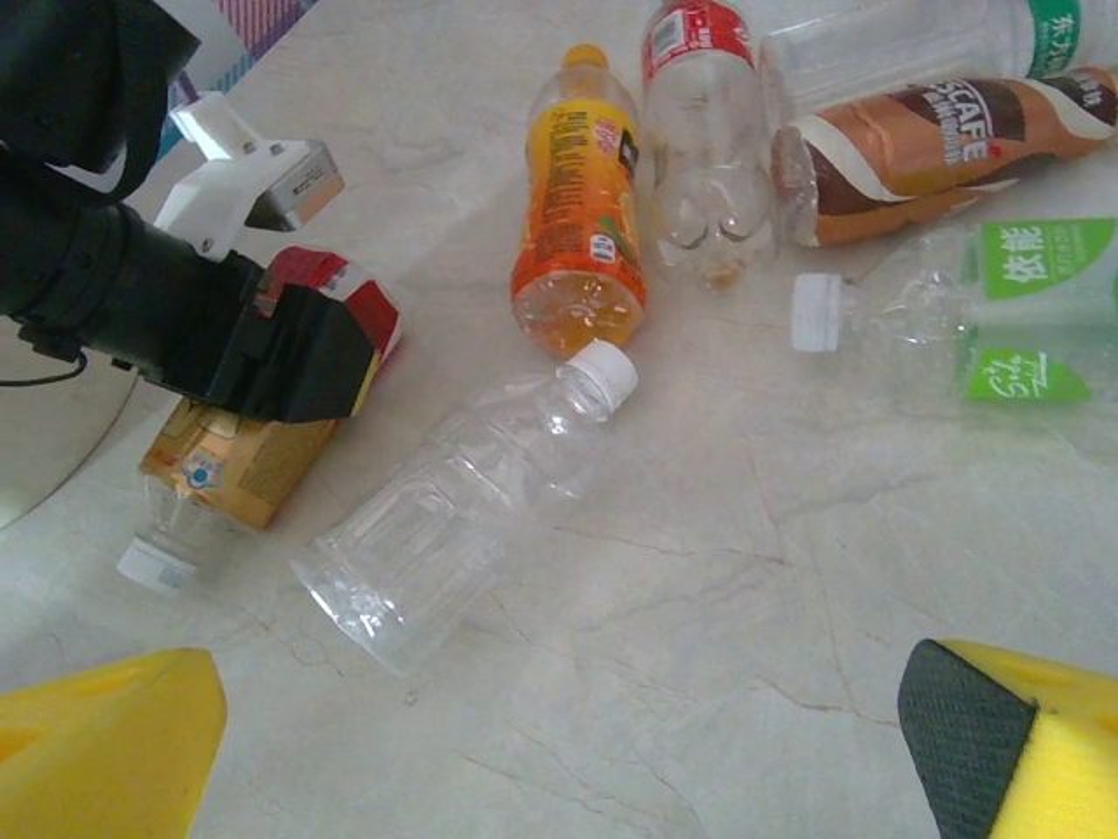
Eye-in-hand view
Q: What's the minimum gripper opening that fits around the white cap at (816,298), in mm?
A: 18 mm
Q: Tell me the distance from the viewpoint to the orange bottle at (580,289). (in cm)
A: 30.7 cm
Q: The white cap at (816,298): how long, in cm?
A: 3.1 cm
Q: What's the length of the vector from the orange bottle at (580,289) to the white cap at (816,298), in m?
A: 0.099 m
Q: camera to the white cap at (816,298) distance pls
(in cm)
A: 27.3 cm
